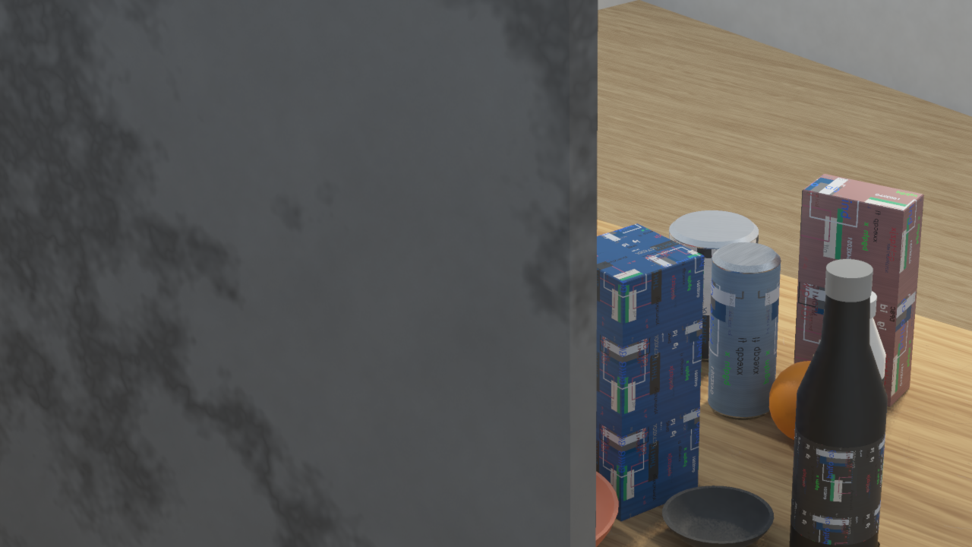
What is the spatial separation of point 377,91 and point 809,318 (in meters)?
0.78

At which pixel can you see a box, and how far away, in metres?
(873, 240), 1.618 metres

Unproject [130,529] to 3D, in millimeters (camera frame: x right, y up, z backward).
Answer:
(-209, -151, -1230)

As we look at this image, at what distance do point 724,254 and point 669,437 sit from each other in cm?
17.6

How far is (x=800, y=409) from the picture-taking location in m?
1.39

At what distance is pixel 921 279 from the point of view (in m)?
3.70

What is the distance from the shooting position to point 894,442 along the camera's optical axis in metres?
1.61

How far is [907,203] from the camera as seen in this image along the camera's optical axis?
1.61 metres

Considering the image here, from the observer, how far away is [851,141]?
432.1 centimetres

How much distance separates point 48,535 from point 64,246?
0.704 feet

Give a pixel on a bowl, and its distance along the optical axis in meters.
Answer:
[717, 516], 1.509 meters

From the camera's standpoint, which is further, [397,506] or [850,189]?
[850,189]

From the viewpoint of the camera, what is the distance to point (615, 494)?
147.8cm

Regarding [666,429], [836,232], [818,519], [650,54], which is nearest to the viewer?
[818,519]

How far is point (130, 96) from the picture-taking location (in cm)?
109.3

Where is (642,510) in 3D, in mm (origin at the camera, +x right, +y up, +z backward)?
(115, -173, -1523)

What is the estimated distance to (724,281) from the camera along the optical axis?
1.60m

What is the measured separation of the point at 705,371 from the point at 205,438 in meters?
0.67

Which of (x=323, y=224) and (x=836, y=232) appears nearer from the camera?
(x=323, y=224)
